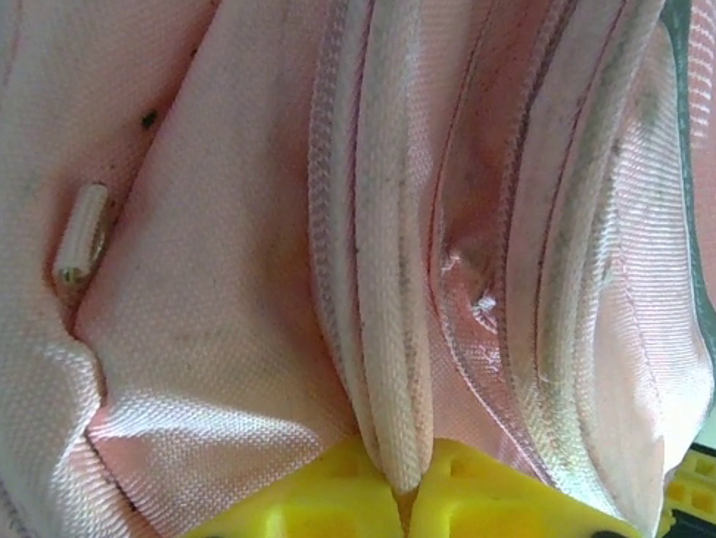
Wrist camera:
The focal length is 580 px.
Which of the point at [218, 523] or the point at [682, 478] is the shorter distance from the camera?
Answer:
The point at [218, 523].
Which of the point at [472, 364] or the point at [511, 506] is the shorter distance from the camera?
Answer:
The point at [511, 506].
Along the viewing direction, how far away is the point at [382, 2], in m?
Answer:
The point at [382, 2] sits about 0.078 metres away.
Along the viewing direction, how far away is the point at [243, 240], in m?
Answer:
It's 0.094 metres away.
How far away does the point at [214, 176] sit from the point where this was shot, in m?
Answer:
0.092 metres.
